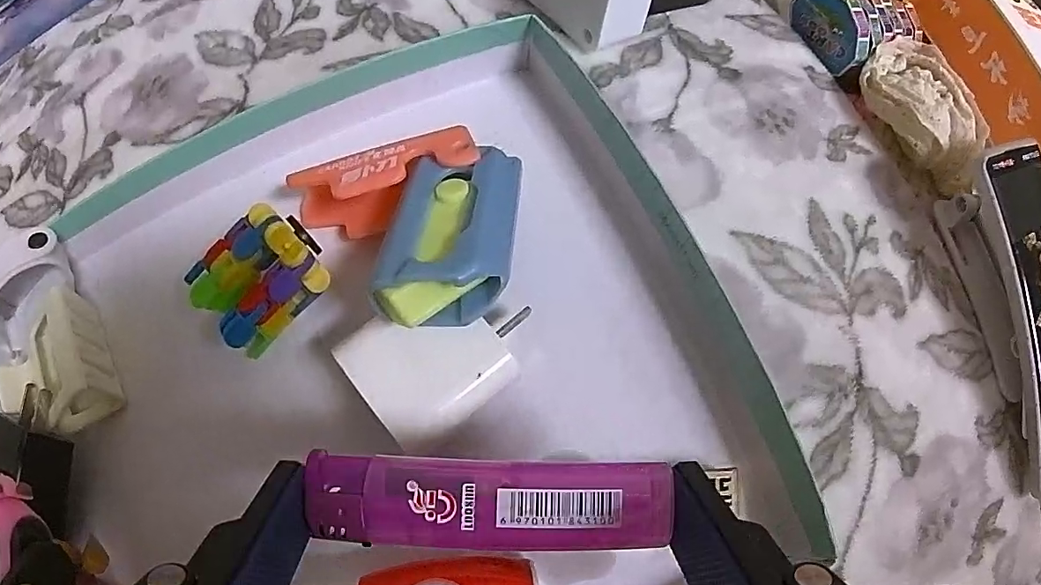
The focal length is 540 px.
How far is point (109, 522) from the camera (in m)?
0.166
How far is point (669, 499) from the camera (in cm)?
10.6
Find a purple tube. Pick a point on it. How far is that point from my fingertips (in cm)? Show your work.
Where the fingertips would meet: pixel (487, 474), depth ≈ 12.9 cm
Purple tube: pixel (420, 501), depth ≈ 10.7 cm
Forward = object depth − fingertip depth = 10.7 − 12.9 = -2.2 cm
Right of the fingertips ≈ -1.4 cm
Down from the fingertips ≈ 0.0 cm
Distance = √(forward² + right² + down²) = √((-2.2)² + (-1.4)² + 0.0²) = 2.6 cm
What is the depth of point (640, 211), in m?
0.185
